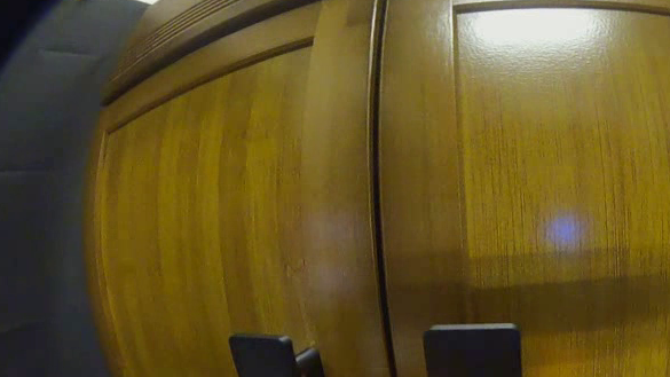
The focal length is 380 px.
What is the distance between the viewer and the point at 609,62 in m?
0.12

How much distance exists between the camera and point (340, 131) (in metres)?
0.16

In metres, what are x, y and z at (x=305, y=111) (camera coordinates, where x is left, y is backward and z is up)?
(0.016, -0.174, 0.041)

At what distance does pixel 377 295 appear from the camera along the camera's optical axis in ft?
0.46

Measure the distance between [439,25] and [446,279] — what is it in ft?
0.42

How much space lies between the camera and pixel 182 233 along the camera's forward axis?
0.21 m

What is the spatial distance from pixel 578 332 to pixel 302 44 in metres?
0.21

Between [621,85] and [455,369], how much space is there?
0.14m

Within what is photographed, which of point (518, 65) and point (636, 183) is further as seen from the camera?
point (518, 65)

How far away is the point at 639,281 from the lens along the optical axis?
0.327 ft

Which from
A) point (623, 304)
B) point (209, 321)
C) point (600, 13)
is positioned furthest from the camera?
point (209, 321)

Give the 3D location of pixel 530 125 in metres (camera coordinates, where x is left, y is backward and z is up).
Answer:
(-0.073, -0.128, 0.031)

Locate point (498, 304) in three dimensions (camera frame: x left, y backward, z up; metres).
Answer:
(-0.062, -0.123, -0.050)

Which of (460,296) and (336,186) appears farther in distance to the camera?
(336,186)

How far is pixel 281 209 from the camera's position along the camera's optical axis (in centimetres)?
17.8

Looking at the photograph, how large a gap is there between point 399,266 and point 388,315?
2.3 centimetres

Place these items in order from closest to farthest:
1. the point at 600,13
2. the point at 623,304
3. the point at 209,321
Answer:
the point at 623,304, the point at 600,13, the point at 209,321

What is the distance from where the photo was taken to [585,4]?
0.415 feet

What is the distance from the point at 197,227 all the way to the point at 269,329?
0.252 ft

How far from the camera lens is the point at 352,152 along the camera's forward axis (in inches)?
6.02

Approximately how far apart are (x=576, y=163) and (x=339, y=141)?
0.10 metres

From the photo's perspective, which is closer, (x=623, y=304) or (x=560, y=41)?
(x=623, y=304)

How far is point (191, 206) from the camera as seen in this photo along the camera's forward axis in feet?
0.68
